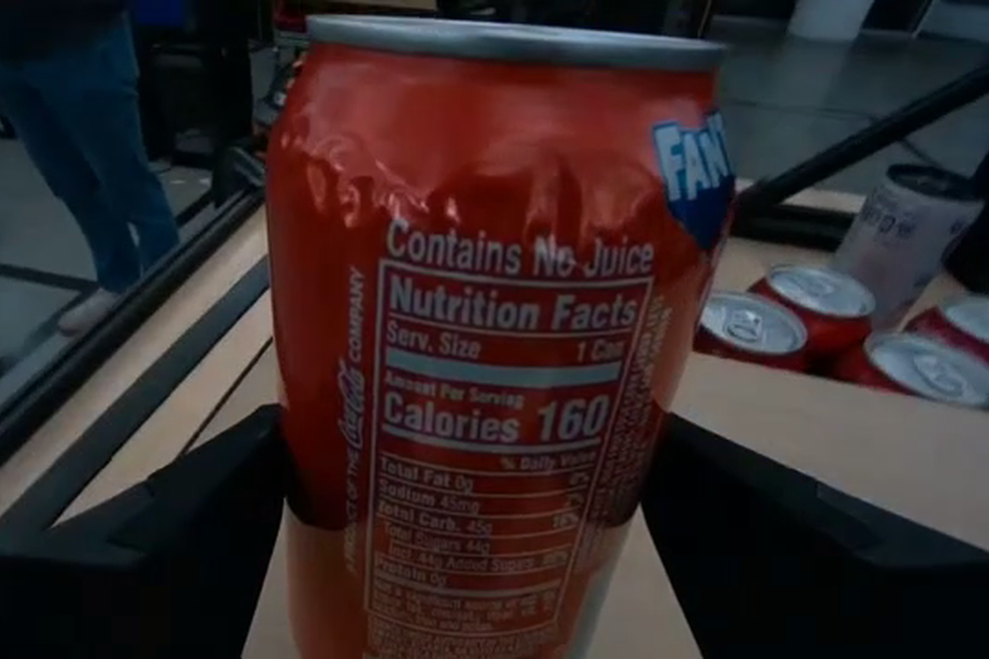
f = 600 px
If the arm drove the camera straight at either of the red can @ (753, 332) or the orange aluminium Fanta can @ (500, 174) at the same speed, which would leave more time to stop before impact? the red can
Taking x as the pixel column, increasing rightward, which object would argmax over x return: the orange aluminium Fanta can @ (500, 174) or the red can @ (753, 332)? the red can
Suppose the red can @ (753, 332) was accidentally set down in the orange aluminium Fanta can @ (500, 174)'s spot. To return it, should it go left or right in this view? right
Applying a synthetic depth-of-field filter focused right near the lens, which would lose less detail, the red can @ (753, 332) or the orange aluminium Fanta can @ (500, 174)? the orange aluminium Fanta can
